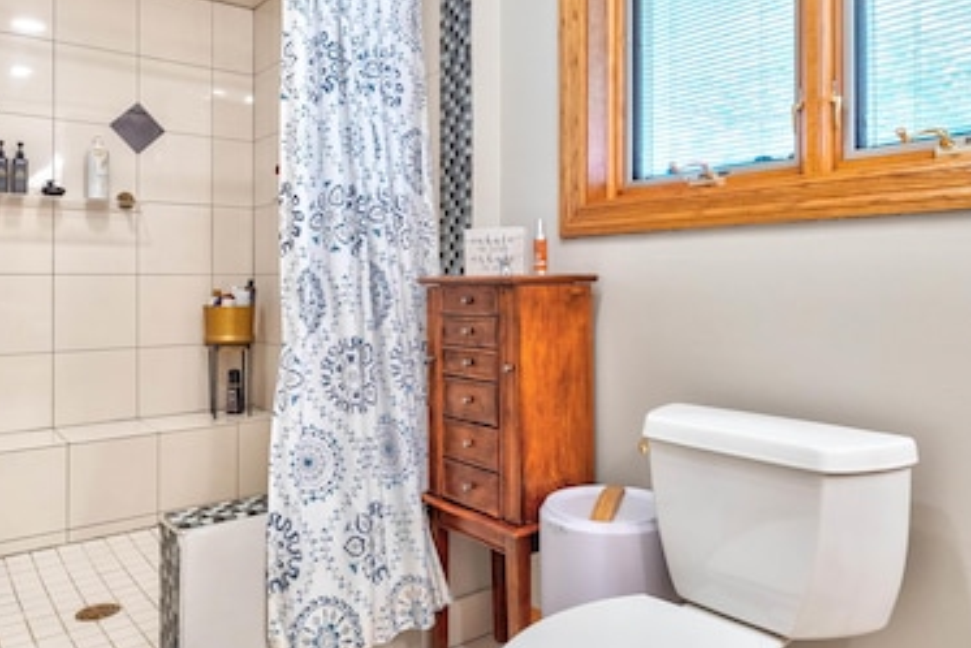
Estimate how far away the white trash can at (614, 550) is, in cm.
162.8
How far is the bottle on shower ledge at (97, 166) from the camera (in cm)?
316.4
